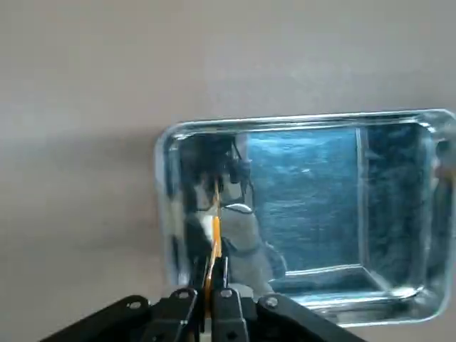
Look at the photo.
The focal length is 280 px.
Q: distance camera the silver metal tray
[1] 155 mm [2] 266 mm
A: [2]
